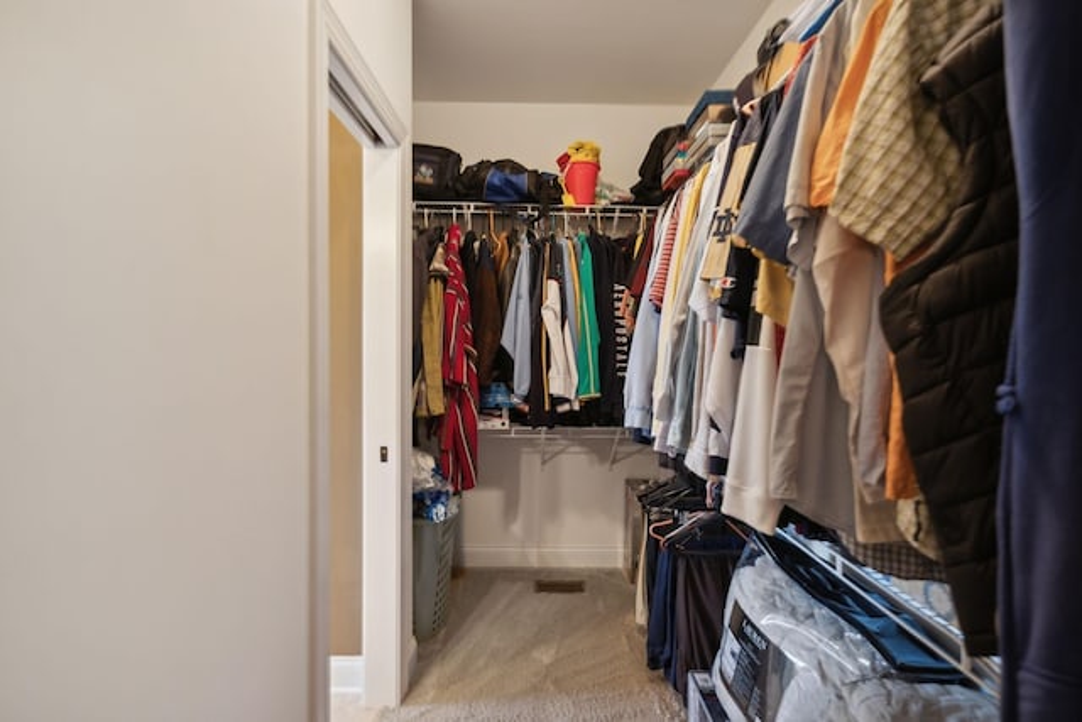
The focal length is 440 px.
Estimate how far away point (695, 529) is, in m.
1.601
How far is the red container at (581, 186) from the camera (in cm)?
220.3
